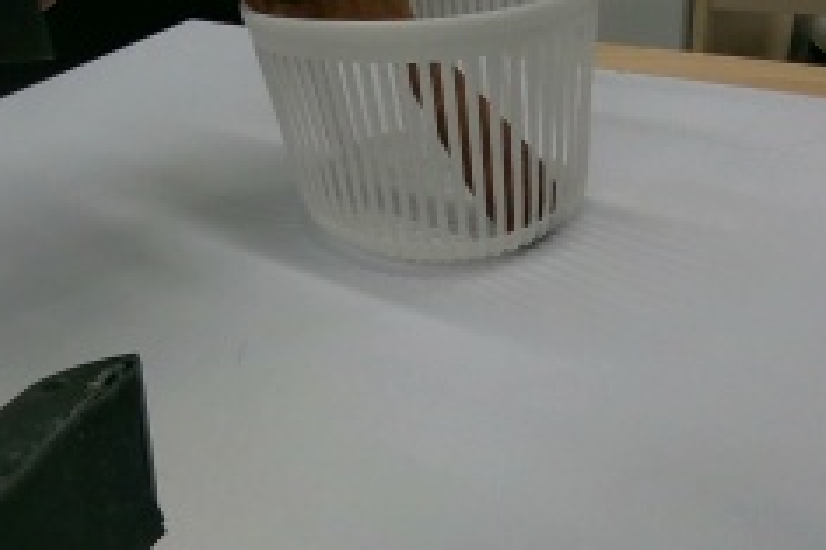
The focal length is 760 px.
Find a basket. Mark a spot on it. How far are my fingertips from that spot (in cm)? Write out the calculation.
Where the fingertips would meet: at (489, 380), depth ≈ 11.2 cm
Basket: at (432, 106), depth ≈ 25.2 cm
Ahead = object depth - fingertip depth = 25.2 - 11.2 = 14.0 cm
Right of the fingertips ≈ -0.8 cm
Down from the fingertips ≈ -8.2 cm
Distance = sqrt(ahead^2 + right^2 + down^2) = sqrt(14.0^2 + (-0.8)^2 + (-8.2)^2) = 16.2 cm
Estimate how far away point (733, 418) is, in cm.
22.0
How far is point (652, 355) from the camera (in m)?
0.245
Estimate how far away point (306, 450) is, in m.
0.232
